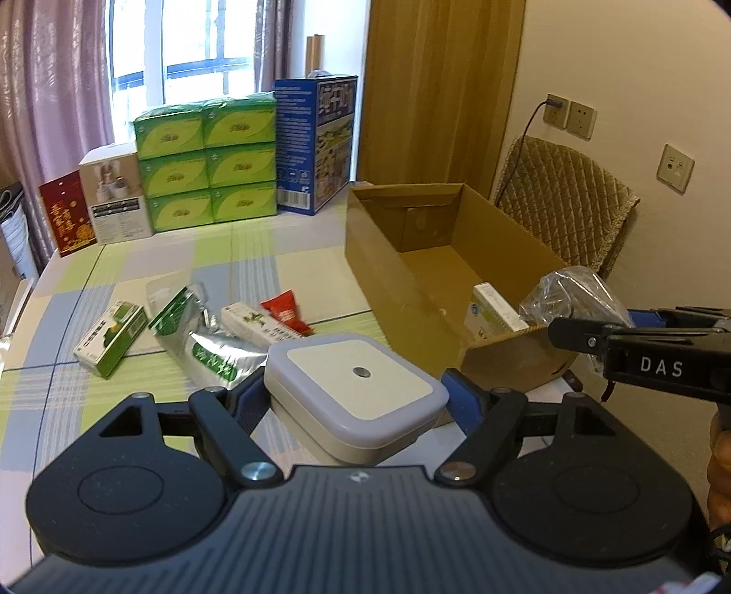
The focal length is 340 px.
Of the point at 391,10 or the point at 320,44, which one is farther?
the point at 320,44

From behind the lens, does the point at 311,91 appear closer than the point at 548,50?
Yes

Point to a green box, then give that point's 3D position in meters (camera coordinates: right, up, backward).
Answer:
(112, 336), at (-0.320, -0.057, -0.356)

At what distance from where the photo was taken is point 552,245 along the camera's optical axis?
0.798 m

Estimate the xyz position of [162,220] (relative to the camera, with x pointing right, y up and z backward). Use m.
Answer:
(-0.391, 0.142, -0.591)

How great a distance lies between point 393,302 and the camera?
39.4 centimetres

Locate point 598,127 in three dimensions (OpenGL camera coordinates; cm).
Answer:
(60.4, 41.6, -63.2)

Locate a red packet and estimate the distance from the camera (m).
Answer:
(286, 311), 0.435 m

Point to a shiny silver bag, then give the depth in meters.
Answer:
(205,343), 0.353 meters

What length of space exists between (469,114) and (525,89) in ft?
0.696

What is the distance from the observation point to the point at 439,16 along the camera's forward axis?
2.071 feet

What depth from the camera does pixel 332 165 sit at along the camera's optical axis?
0.708m

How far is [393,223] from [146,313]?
418mm

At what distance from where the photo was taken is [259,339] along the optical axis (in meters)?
0.383

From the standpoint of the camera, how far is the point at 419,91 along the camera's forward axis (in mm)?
753

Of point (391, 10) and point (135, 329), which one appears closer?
point (135, 329)

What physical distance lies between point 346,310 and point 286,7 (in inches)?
54.26

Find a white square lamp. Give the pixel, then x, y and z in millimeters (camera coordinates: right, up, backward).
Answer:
[360, 389], at (0, -35, -120)

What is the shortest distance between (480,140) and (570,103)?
1.028 feet

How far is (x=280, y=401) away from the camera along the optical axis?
12.1 centimetres

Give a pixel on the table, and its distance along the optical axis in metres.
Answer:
[297,260], 0.565 metres

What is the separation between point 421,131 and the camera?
83.2 centimetres
